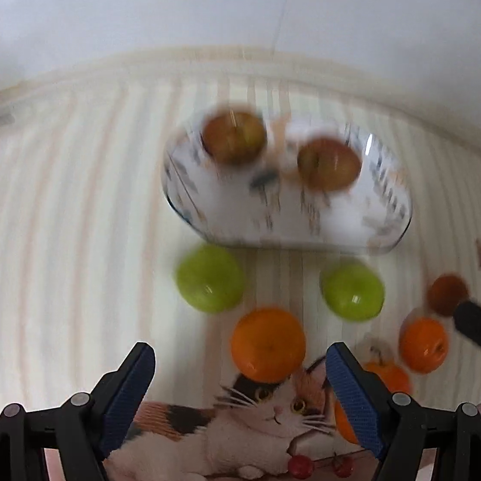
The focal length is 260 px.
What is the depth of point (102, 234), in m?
0.247
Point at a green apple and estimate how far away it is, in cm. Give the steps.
Location: (209, 277)
Opposite edges: (192, 252), (229, 308)
Span in the image = sqrt((229 - 192)^2 + (308 - 252)^2) = 67 px
Real span ≈ 5.4 cm
Depth = focal length * real span / span in the image = 260 * 5.4 / 67 = 21.0 cm
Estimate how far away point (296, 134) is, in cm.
27.1
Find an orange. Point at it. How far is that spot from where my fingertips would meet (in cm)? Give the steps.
Where the fingertips would meet: pixel (238, 342), depth ≈ 13.1 cm
Orange: pixel (269, 341), depth ≈ 20.1 cm
Ahead = object depth - fingertip depth = 20.1 - 13.1 = 7.0 cm
Right of the fingertips ≈ 2.4 cm
Down from the fingertips ≈ 1.9 cm
Straight-line distance = sqrt(ahead^2 + right^2 + down^2) = sqrt(7.0^2 + 2.4^2 + 1.9^2) = 7.6 cm
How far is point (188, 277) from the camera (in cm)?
20.6
